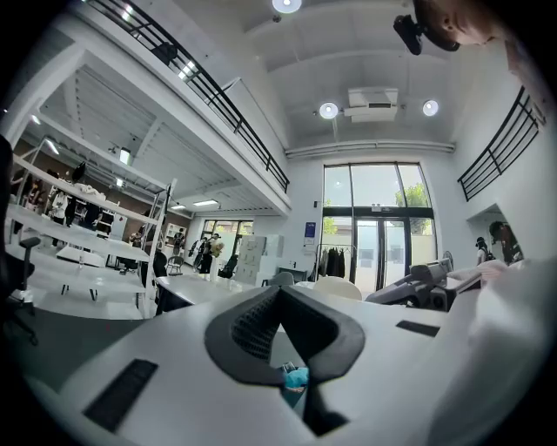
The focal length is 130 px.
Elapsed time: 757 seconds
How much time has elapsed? 757 seconds have elapsed.
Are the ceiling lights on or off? On
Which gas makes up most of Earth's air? Nitrogen
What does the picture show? A fisheye view of a bright, high-ceilinged workspace with a dark gripper holding or touching a small blue item above a white table.
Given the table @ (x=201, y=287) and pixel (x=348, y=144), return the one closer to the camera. table @ (x=201, y=287)
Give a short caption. Gripper over a white table indoors
